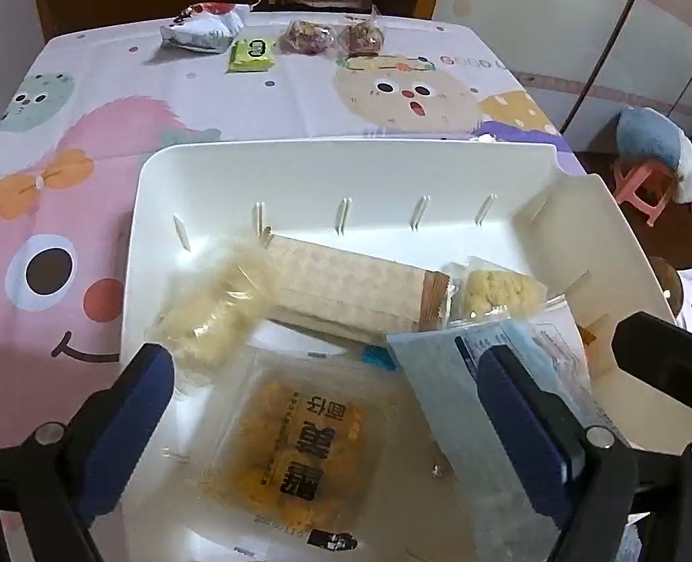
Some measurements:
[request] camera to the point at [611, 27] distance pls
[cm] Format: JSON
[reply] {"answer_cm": 98.5}
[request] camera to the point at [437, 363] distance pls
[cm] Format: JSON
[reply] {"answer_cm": 21.4}
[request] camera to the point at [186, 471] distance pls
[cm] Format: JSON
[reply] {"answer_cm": 18.9}
